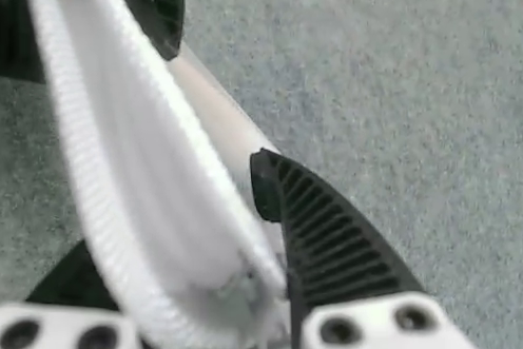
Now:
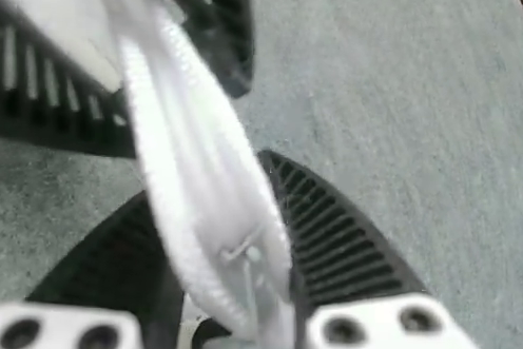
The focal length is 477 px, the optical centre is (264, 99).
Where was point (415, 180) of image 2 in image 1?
[400, 155]
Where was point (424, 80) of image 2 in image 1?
[416, 53]
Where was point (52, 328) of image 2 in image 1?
on the gripper
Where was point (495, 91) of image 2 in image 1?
[484, 67]
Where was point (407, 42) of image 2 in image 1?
[402, 12]
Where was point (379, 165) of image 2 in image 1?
[365, 137]
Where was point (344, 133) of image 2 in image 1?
[332, 103]
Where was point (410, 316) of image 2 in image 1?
on the gripper
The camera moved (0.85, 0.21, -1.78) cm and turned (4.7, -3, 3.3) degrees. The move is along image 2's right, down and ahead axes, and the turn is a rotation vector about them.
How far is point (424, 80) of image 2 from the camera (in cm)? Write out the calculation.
Match in image 1: (416, 53)
Lens distortion: small
With the camera's turn undone = (416, 53) rotated by (-4.7, 3, -3.3) degrees = (441, 82)
Shift in x = 441 − 424 = 17 px
Pixels from centre = 441 − 264 = 177 px
Depth = (focal length × move right − pixels from centre × move ahead) ÷ shift = (477 × 0.85 − 177 × (-1.78)) ÷ 17 = (405.45 − (-315.06)) ÷ 17 = 720.51 ÷ 17 = 42.4 cm
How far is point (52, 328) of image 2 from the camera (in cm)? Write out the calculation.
Match in image 1: it moves with the camera, so can't triangulate
Depth ≈ 7.0 cm
